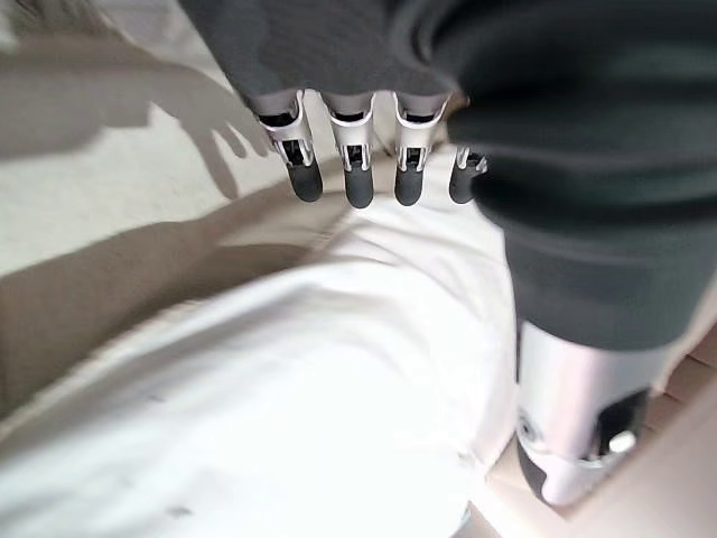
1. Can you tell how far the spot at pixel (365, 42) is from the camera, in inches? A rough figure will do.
Approx. 3 inches.
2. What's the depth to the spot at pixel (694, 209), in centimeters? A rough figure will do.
Approx. 6 centimeters.
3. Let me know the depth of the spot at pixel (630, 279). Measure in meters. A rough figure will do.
Approx. 0.08 meters.
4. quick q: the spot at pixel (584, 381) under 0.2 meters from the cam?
Yes.
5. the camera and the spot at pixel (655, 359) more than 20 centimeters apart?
No.
